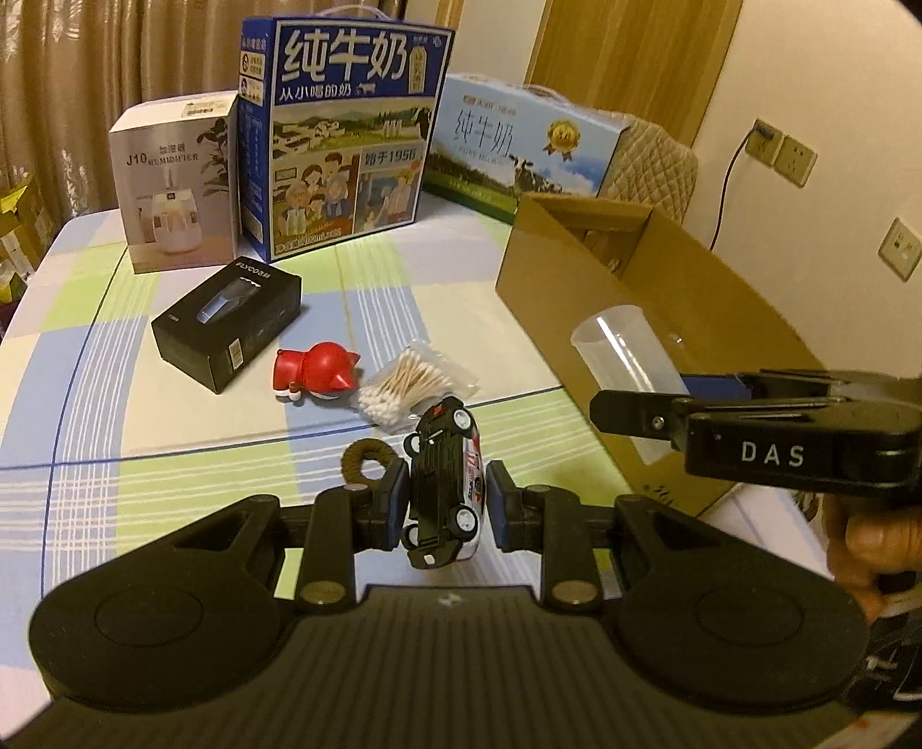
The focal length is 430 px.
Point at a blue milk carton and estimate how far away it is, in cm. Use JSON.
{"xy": [337, 97], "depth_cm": 37.5}
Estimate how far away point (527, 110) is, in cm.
51.9
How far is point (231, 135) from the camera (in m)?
0.355
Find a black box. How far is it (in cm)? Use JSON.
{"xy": [225, 321], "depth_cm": 32.8}
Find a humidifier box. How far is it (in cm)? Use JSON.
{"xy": [174, 149], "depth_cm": 32.6}
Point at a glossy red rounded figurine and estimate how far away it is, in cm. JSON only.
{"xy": [324, 370], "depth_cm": 32.5}
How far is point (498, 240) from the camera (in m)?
0.603
